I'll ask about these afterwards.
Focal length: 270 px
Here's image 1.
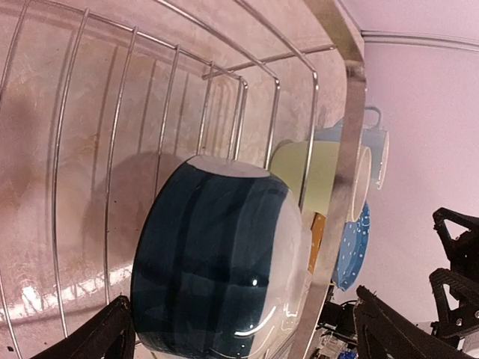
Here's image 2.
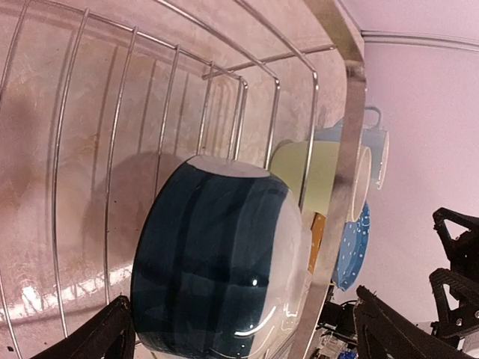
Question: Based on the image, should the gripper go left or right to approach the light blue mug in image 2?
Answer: right

